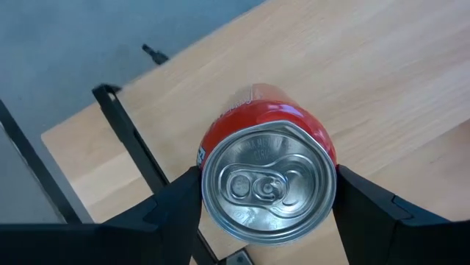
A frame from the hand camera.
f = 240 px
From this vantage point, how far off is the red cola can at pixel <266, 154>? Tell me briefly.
The distance from the camera to the red cola can at pixel <266, 154> is 0.095 m.

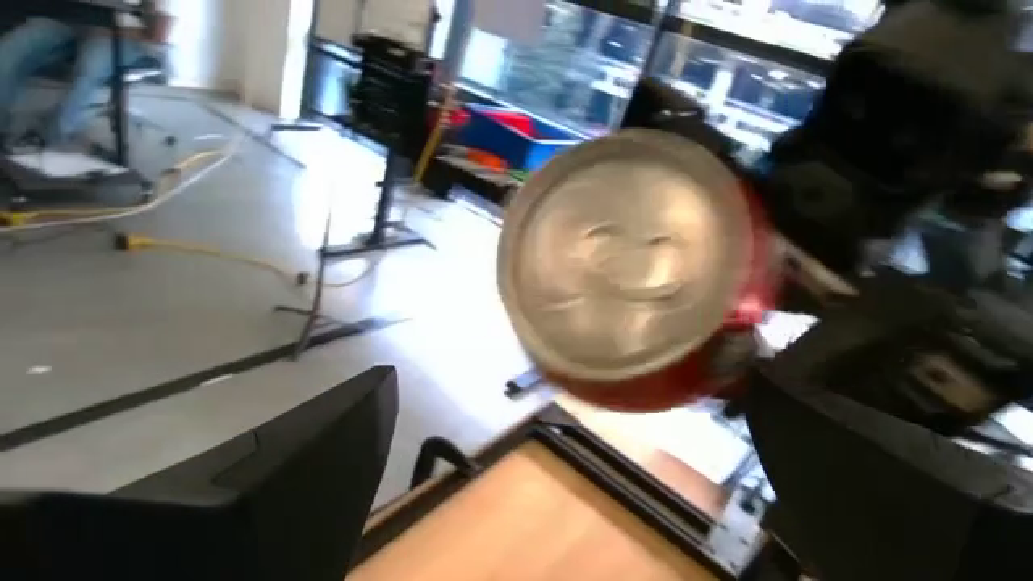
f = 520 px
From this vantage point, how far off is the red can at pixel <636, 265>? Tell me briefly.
The distance from the camera to the red can at pixel <636, 265> is 0.120 m.

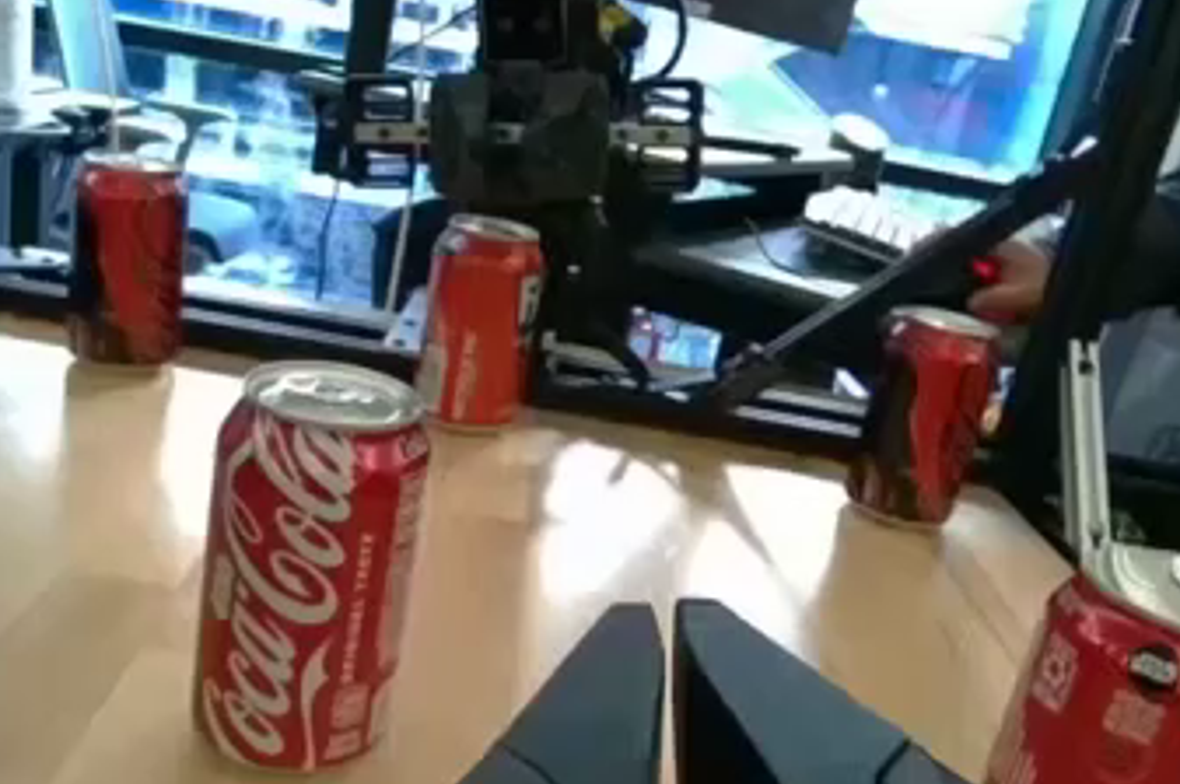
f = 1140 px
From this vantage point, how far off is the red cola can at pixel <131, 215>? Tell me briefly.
The distance from the camera to the red cola can at pixel <131, 215> is 0.644 m.

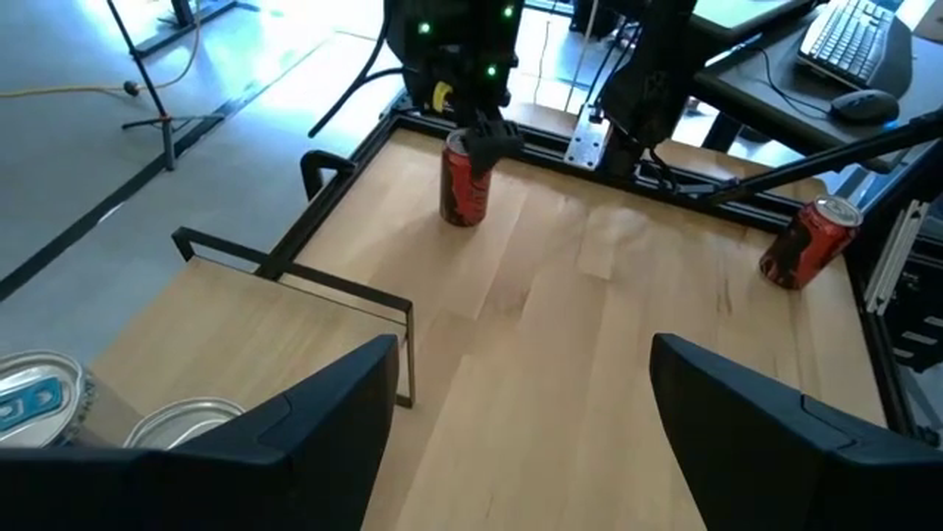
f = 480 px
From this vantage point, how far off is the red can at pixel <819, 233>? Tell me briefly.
The distance from the camera to the red can at pixel <819, 233> is 0.572 m.

